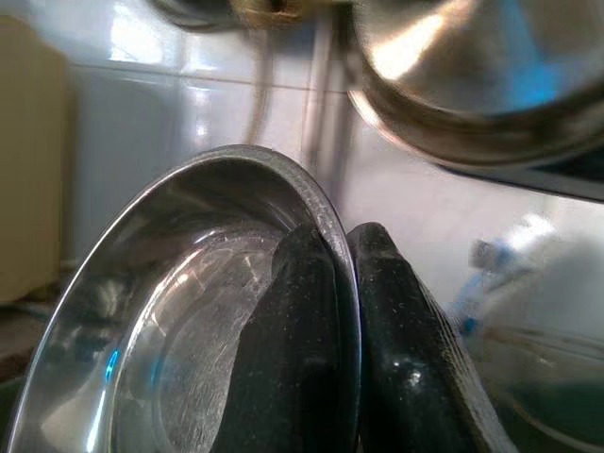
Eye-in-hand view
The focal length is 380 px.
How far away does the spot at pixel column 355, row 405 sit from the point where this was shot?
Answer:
around 6.5 centimetres
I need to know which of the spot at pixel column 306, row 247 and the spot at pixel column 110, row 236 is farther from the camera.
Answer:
the spot at pixel column 110, row 236
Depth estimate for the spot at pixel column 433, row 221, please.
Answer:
around 34.8 centimetres
